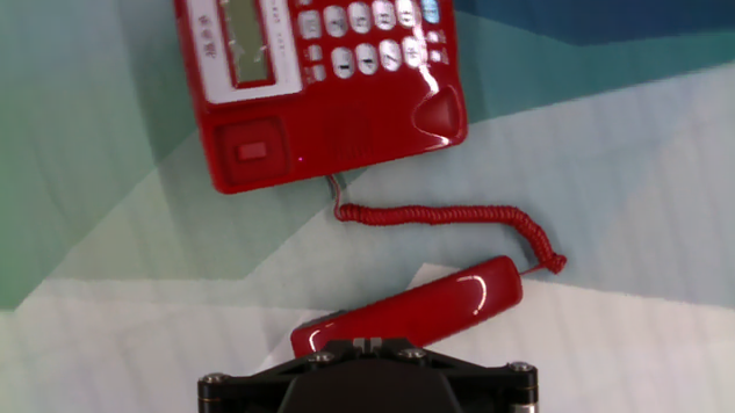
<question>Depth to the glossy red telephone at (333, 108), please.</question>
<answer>Roughly 0.396m</answer>
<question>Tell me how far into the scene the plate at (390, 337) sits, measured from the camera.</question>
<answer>Can't see any plate</answer>
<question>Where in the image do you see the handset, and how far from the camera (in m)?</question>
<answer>(413, 310), 0.419m</answer>
